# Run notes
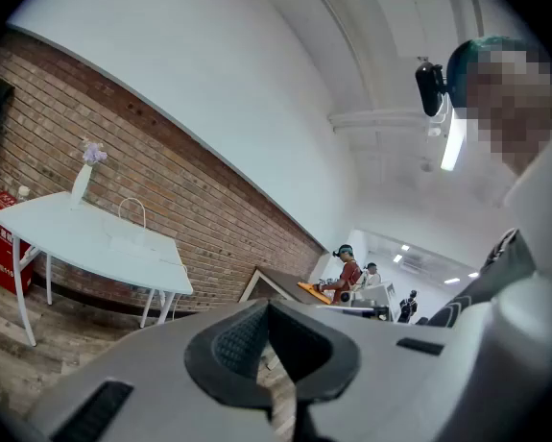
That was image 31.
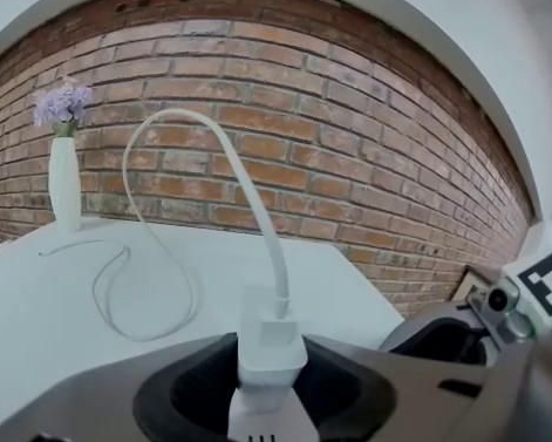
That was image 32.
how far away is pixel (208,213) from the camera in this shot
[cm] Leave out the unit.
43
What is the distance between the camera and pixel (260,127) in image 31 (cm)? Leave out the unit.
105
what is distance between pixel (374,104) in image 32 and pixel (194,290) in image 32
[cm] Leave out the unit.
60
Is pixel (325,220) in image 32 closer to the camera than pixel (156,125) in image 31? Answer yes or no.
Yes.
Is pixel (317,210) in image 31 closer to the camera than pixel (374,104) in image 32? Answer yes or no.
No.
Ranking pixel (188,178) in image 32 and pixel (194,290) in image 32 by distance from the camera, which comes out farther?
pixel (188,178) in image 32
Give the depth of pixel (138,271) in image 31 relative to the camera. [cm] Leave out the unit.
39
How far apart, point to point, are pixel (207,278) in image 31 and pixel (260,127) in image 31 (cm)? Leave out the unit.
139
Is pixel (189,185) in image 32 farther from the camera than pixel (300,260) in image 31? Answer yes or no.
No.
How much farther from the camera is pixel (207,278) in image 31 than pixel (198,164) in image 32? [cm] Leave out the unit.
81
